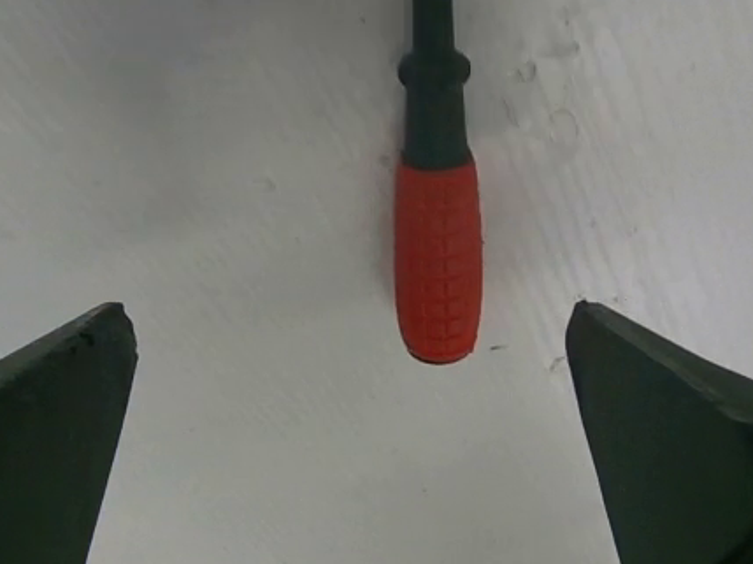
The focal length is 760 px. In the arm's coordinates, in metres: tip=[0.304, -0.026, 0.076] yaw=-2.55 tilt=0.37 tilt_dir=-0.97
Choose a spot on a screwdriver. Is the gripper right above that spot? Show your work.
Screwdriver: at (437, 206)
Where the gripper would land: (357, 184)
Gap right in the image ≈ 0.020 m
Gap up in the image ≈ 0.002 m
Image right, in the arm's axes = (cos(yaw), sin(yaw)) = (cos(-2.55), sin(-2.55)) = (-0.830, -0.558)
Image up, in the arm's axes = (-sin(yaw), cos(yaw)) = (0.558, -0.830)
Move = gap right × image right + gap up × image up = 0.020 × (-0.830, -0.558) + 0.002 × (0.558, -0.830) = (-0.015, -0.013) m
Goal = tip + move = (0.304, -0.026) + (-0.015, -0.013) = (0.289, -0.039) m
Distance to move = √((-0.015)² + (-0.013)²) = 0.01985 m
Lined up (within 0.02 m)? 0.01985 < 0.02, so yes
